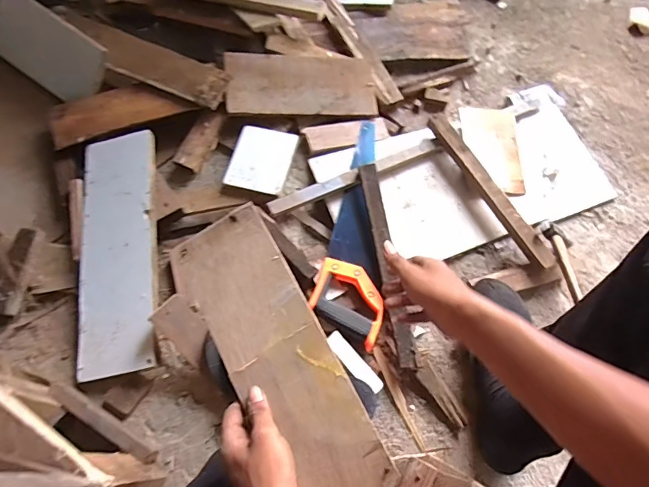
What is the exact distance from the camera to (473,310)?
435 mm

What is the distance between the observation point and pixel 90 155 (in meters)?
0.817

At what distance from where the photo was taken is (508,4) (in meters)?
1.117

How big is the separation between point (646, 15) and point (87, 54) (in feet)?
4.208

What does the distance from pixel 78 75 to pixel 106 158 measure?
0.214 metres

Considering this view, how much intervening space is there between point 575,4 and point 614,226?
63.5cm

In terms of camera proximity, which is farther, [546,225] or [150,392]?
[546,225]

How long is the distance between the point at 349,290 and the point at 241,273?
0.916 ft

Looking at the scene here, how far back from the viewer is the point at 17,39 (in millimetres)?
925

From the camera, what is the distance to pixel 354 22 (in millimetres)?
993

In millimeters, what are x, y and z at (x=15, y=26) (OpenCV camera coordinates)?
(-605, -426, 913)

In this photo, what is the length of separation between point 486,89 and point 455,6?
9.73 inches

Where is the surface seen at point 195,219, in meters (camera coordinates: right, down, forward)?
(-0.225, -0.042, 0.802)

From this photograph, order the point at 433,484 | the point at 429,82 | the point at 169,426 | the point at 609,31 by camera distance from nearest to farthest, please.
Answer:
the point at 433,484 → the point at 169,426 → the point at 429,82 → the point at 609,31

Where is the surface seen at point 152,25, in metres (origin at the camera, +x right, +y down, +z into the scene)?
(-0.379, -0.482, 1.019)

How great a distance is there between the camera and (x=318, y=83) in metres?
0.893

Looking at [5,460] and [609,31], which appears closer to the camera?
[5,460]

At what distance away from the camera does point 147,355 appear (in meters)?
0.668

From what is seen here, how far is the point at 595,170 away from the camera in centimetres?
91.5

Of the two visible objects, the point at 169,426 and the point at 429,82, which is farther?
the point at 429,82

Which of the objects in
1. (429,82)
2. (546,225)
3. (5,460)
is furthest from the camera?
(429,82)

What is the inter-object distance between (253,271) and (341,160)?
41.2 cm

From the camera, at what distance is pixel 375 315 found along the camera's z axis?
0.747 metres
